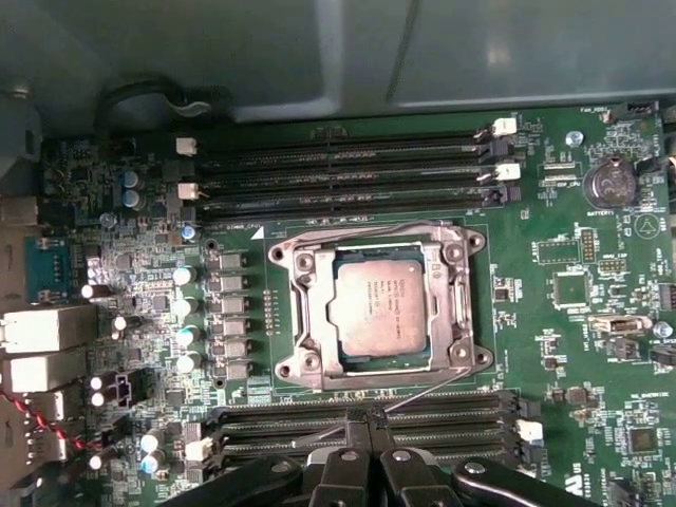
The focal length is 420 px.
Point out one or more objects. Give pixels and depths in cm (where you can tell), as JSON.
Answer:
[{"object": "cpu cover", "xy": [320, 316], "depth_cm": 19.3}, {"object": "thin wire lever", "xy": [424, 393]}]

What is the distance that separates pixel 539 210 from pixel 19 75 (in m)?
0.219

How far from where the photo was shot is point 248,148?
20.0cm

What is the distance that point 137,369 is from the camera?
198 millimetres

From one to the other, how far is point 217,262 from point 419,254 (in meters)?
0.097

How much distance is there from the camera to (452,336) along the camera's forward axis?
194 mm

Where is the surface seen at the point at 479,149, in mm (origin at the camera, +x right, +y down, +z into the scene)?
(66, -52, 196)

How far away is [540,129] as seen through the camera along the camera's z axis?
202 millimetres

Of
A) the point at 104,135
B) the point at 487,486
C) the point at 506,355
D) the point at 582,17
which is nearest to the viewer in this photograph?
the point at 487,486

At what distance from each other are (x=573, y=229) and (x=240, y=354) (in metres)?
0.170

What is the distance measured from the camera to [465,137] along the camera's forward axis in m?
0.197

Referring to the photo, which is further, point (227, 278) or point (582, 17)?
point (227, 278)

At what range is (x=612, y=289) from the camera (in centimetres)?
20.0

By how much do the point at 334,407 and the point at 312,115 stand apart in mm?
140

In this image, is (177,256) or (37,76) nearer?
(37,76)

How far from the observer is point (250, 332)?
0.657ft

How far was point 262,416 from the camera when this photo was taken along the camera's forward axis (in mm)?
196

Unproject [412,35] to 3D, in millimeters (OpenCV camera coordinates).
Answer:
(24, -73, 136)
